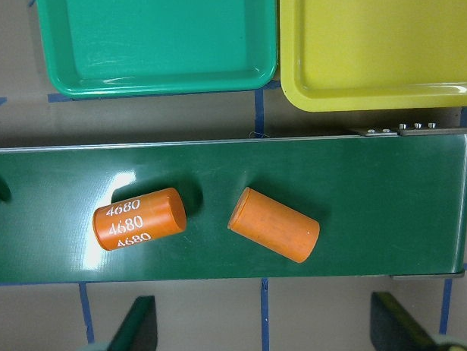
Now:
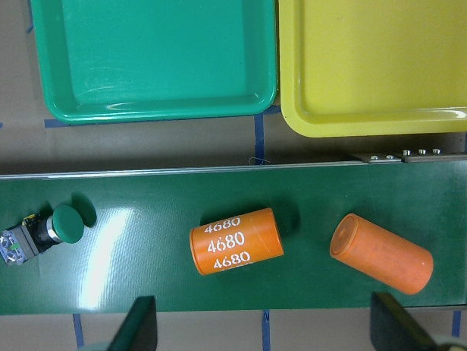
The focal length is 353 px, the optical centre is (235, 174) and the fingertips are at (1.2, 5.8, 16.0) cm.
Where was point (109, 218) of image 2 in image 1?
[105, 188]
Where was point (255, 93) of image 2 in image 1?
[256, 67]
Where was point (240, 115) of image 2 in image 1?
[241, 90]
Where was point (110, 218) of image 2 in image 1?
[106, 188]
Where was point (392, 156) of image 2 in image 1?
[388, 130]
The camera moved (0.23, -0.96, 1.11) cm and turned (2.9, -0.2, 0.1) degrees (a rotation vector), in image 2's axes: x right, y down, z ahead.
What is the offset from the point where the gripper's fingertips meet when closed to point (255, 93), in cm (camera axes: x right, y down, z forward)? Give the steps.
In image 1: (256, 67)
Lens distortion: small
Corrected for the turn = (256, 67) rotated by (-2.9, 0.2, -0.1) degrees = (257, 86)
Parallax in y = 86 - 93 = -7 px, too small to triangulate
Estimated depth ≈ 38.6 cm
Right of the camera = (x - centre x) × depth / focal length = (255 - 235) × 38.6 / 353 = 2.2 cm
Down from the camera = (y - centre y) × depth / focal length = (93 - 174) × 38.6 / 353 = -8.9 cm
From the fingertips = (right, down, depth) - fingertips = (2.2, -8.9, 38.6) - (1.2, 5.8, 16.0) = (1.0, -14.7, 22.6) cm
Between the fingers? no
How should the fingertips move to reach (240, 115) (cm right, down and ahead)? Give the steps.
In image 1: (241, 90)
Lens distortion: small
Corrected for the turn = (241, 90) rotated by (-2.9, 0.2, -0.1) degrees = (242, 109)
Parallax in y = 109 - 115 = -6 px, too small to triangulate
Estimated depth ≈ 38.4 cm
Right of the camera = (x - centre x) × depth / focal length = (240 - 235) × 38.4 / 353 = 0.5 cm
Down from the camera = (y - centre y) × depth / focal length = (115 - 174) × 38.4 / 353 = -6.4 cm
From the fingertips = (right, down, depth) - fingertips = (0.5, -6.4, 38.4) - (1.2, 5.8, 16.0) = (-0.7, -12.2, 22.4) cm
Between the fingers? no
